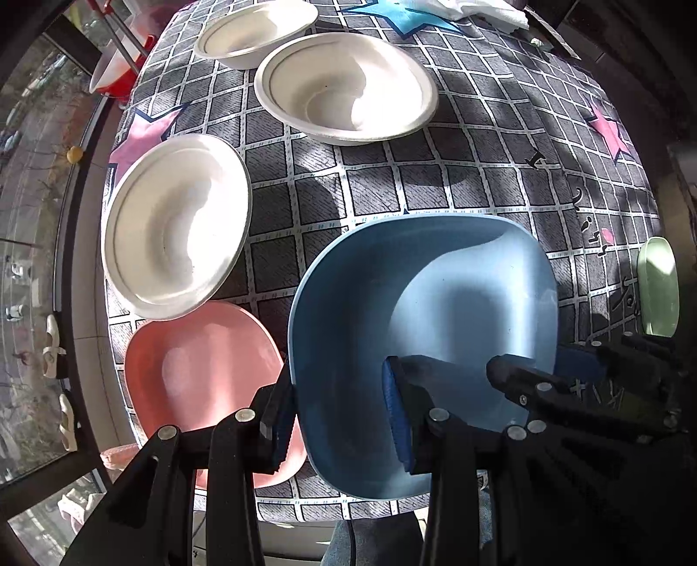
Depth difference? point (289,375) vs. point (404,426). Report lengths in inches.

1.2 inches

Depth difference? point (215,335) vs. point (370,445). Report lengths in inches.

2.5 inches

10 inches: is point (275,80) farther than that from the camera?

no

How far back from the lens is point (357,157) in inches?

7.5 inches

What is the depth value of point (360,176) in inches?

7.5 inches

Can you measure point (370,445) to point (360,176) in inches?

7.2 inches

